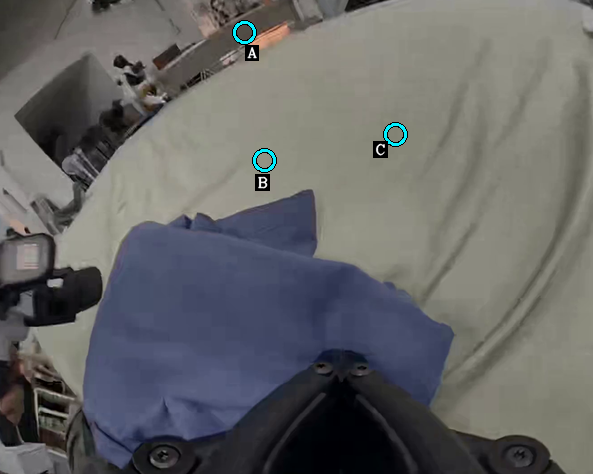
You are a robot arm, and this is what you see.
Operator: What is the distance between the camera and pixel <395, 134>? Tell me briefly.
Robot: Depth: 6.6 inches.
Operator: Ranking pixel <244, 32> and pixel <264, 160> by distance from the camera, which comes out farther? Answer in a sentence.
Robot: Pixel <244, 32> is the farther one.
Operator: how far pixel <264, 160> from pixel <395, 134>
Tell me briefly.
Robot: 4.7 inches or so.
